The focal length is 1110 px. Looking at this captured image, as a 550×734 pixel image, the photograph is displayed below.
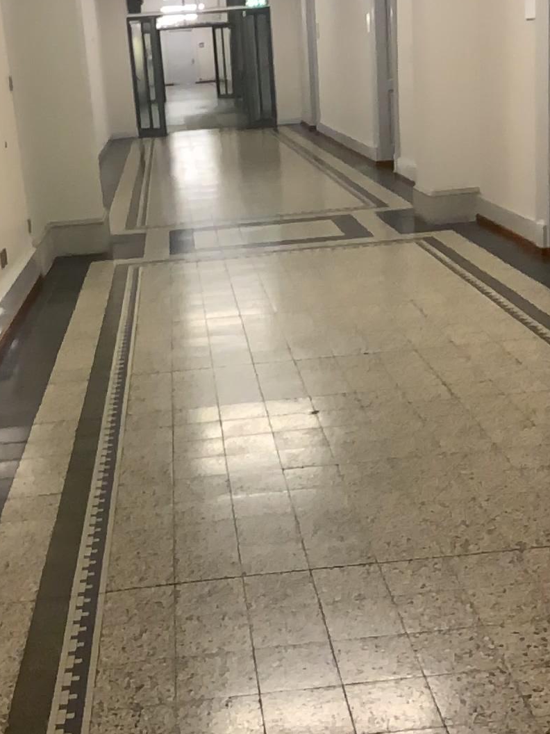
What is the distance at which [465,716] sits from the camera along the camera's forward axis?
254cm

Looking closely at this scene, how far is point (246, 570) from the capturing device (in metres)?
3.28

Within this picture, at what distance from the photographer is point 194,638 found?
2935 millimetres

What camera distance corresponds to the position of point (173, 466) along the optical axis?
4.08 meters

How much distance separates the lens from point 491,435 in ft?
13.8

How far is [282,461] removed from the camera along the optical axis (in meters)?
4.06

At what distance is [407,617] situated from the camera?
2.97m

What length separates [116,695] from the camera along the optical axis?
106 inches
